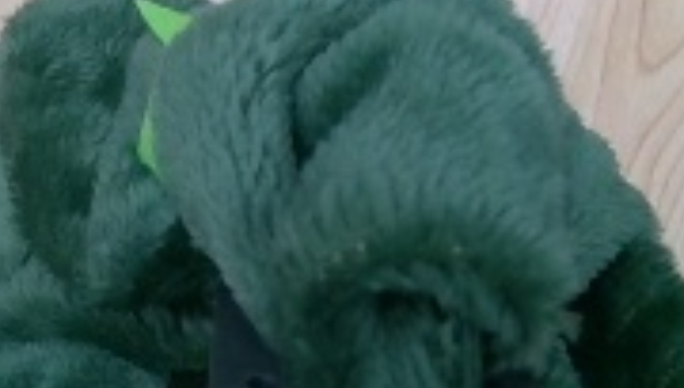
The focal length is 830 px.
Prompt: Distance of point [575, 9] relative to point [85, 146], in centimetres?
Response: 16.8 centimetres

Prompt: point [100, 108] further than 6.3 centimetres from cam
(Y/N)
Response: Y

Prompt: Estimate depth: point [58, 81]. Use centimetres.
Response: 11.7 centimetres

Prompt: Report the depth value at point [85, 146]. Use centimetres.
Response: 11.3 centimetres

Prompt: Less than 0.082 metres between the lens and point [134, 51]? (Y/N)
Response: N

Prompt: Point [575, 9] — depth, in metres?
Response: 0.241 metres

